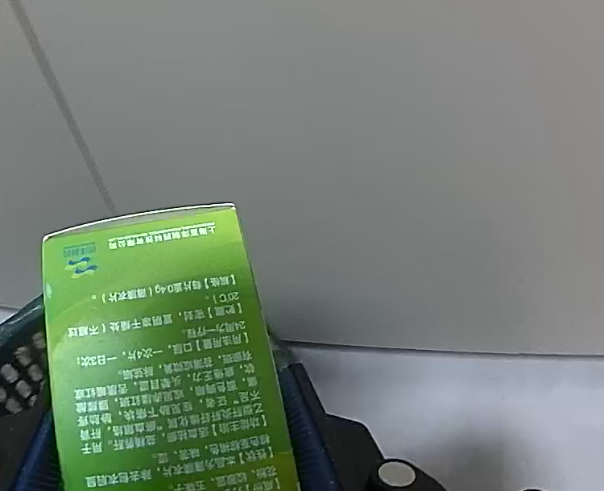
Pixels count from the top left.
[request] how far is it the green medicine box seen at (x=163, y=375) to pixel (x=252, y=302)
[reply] My estimate is 2.4 cm.
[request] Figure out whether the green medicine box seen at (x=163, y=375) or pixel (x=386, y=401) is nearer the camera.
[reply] Should be the green medicine box seen at (x=163, y=375).
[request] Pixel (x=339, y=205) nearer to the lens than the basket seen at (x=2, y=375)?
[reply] yes
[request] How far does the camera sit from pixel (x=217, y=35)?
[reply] Maybe 15.7 cm.
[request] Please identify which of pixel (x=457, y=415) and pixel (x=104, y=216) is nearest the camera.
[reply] Closer: pixel (x=104, y=216)
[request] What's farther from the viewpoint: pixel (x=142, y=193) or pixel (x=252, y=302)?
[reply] Farther: pixel (x=142, y=193)
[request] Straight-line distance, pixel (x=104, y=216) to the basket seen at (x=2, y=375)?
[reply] About 18.1 cm apart.
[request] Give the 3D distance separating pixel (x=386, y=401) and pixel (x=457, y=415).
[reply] Roughly 9.3 cm.
